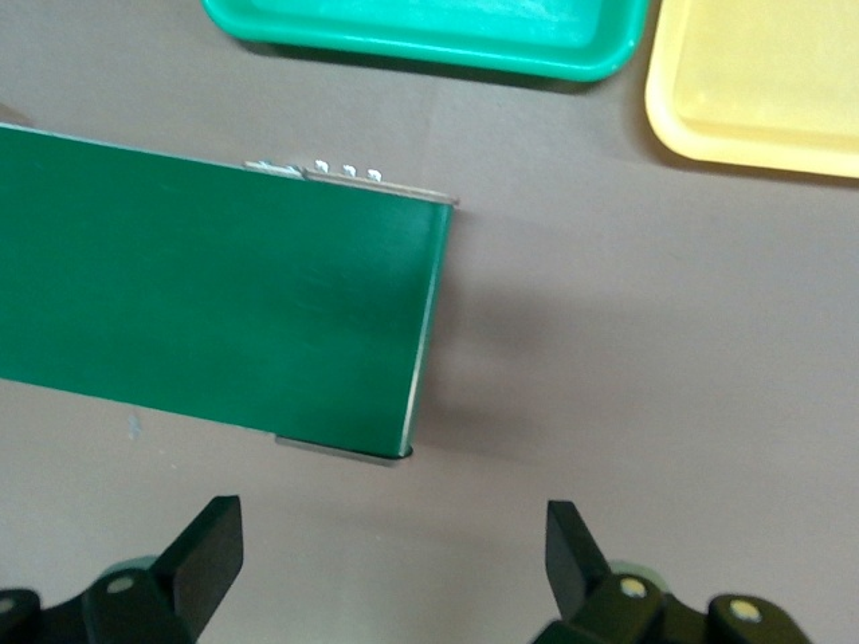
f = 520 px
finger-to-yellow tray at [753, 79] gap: 12.4 inches
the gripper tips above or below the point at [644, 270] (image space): below
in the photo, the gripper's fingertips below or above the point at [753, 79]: below
